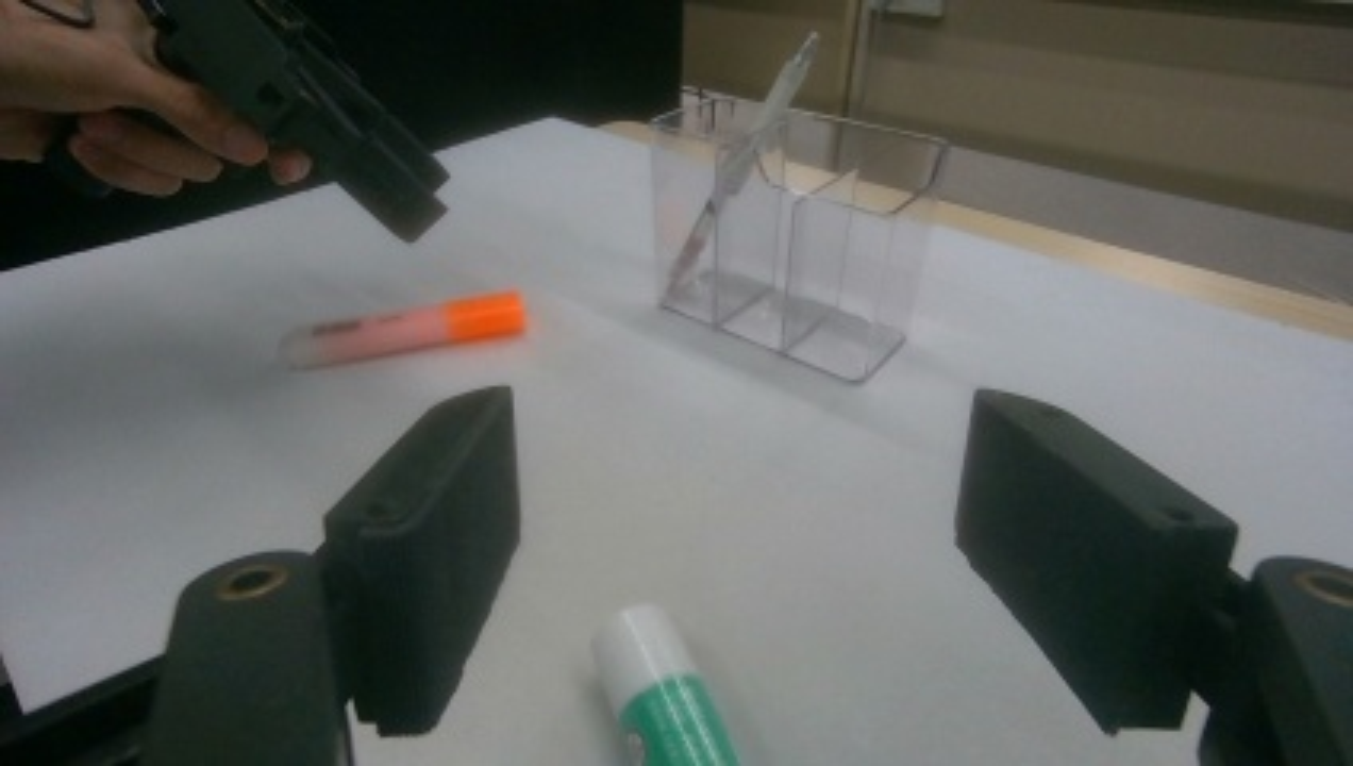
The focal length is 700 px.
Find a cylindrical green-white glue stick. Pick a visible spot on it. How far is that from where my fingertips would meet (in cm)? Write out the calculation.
Where the fingertips would meet: pixel (730, 423), depth ≈ 11.2 cm
Cylindrical green-white glue stick: pixel (665, 703), depth ≈ 17.7 cm
Ahead = object depth − fingertip depth = 17.7 − 11.2 = 6.5 cm
Right of the fingertips ≈ -1.1 cm
Down from the fingertips ≈ 7.6 cm
Distance = √(ahead² + right² + down²) = √(6.5² + (-1.1)² + 7.6²) = 10.1 cm
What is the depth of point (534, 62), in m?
1.209
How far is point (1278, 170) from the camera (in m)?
1.325
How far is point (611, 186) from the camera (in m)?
0.530
